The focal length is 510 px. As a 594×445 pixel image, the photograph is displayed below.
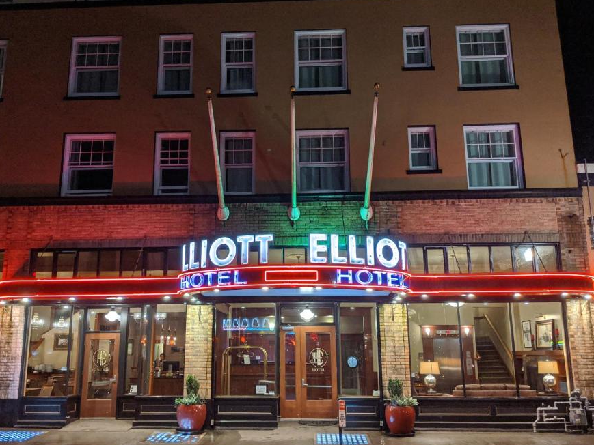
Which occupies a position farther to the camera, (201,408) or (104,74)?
(104,74)

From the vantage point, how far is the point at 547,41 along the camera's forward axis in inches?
711

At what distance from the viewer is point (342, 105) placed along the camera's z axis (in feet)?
57.8

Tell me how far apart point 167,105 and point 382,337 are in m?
10.7

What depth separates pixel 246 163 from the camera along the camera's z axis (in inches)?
693

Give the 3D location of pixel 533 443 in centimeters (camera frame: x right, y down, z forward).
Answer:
(609, 572, 1311)

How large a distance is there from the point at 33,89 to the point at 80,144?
263 cm

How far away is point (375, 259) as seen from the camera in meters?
13.9

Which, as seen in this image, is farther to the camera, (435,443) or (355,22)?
(355,22)

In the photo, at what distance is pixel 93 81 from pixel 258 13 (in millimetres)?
6434

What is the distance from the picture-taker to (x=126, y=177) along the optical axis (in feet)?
57.0

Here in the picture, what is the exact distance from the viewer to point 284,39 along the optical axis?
1818 cm

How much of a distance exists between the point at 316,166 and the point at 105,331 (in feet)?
29.6

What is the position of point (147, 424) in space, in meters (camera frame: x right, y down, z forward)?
(-4.58, 6.20, 15.20)

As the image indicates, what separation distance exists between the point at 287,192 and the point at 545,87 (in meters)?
9.55

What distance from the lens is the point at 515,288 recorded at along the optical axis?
49.2ft

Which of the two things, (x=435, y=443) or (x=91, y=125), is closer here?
(x=435, y=443)

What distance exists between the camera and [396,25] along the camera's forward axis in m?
18.2

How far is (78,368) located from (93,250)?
3881 millimetres

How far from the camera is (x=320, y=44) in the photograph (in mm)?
18391

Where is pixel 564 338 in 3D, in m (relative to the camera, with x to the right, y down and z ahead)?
(8.19, 3.58, 15.73)
